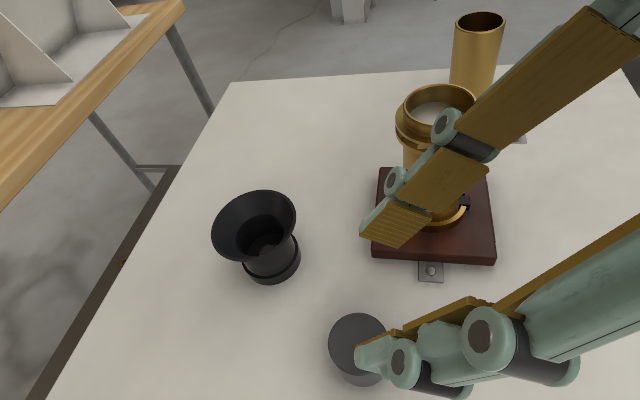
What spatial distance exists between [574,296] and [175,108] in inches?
97.90

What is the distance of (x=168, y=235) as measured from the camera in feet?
1.465

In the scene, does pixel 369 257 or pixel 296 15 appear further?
pixel 296 15

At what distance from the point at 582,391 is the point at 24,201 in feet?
8.178

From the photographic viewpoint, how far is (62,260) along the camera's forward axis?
63.56 inches

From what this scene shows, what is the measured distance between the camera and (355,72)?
217.2 cm

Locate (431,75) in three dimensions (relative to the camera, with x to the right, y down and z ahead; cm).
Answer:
(17.8, -19.9, 56.3)

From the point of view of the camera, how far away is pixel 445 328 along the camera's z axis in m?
0.141

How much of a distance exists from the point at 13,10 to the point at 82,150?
5.352ft

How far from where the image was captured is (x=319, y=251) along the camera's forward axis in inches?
15.38

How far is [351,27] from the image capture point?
8.405 feet

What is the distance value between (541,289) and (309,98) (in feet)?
1.715

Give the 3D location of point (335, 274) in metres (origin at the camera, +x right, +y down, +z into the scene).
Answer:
(0.016, 0.078, 0.369)

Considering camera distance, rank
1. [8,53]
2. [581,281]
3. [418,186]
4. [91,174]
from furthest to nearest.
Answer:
[91,174]
[8,53]
[418,186]
[581,281]

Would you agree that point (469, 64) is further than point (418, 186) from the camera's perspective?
Yes

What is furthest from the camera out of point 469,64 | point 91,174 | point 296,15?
point 296,15

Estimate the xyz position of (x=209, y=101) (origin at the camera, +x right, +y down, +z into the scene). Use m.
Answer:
(-0.391, -0.348, 1.243)

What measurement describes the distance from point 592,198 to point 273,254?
339 mm

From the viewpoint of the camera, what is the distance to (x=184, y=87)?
8.016 feet

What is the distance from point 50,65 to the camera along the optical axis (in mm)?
760

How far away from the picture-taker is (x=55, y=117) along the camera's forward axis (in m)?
0.702

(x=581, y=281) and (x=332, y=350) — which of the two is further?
(x=332, y=350)

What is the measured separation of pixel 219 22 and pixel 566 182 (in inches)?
129.71
